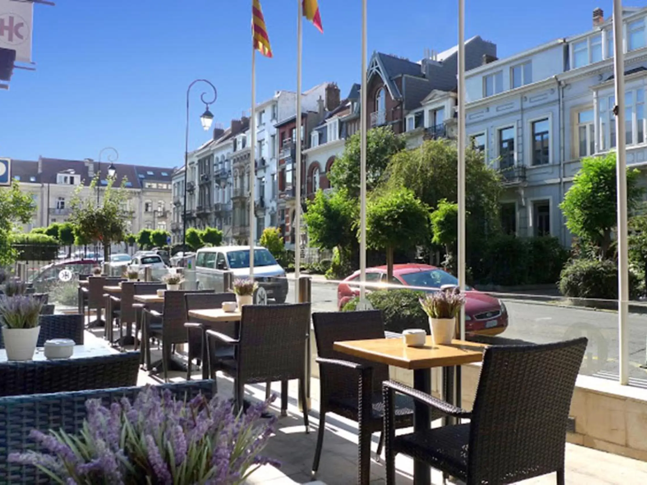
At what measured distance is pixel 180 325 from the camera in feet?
23.0

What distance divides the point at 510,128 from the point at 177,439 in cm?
2891

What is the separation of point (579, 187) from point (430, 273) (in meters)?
10.6

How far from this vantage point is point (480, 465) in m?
2.65

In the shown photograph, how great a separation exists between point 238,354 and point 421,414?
6.44 feet

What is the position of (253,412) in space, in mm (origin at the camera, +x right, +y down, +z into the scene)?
(-152, 374, 1345)

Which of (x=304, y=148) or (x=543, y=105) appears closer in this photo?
(x=543, y=105)

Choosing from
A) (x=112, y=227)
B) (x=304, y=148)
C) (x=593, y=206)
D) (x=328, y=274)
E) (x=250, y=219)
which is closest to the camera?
(x=250, y=219)

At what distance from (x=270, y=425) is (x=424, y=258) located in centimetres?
2641

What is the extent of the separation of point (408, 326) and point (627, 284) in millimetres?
2669

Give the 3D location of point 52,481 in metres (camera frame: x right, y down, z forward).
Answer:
(-0.70, 0.62, 1.60)

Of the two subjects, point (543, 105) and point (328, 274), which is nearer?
point (543, 105)

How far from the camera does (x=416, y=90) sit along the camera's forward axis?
35.5 meters

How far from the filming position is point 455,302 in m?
4.07

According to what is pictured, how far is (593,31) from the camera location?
24444 millimetres

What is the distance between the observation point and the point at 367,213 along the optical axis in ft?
66.7

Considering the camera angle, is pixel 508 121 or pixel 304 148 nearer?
pixel 508 121

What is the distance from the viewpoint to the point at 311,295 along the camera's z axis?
22.7 feet

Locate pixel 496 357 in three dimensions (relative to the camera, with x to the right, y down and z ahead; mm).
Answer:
(747, 496, 2596)

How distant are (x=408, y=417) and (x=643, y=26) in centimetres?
2414

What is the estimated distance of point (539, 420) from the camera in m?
2.81

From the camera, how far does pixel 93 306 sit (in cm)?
1188

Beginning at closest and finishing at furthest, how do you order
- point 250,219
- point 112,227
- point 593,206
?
1. point 250,219
2. point 593,206
3. point 112,227
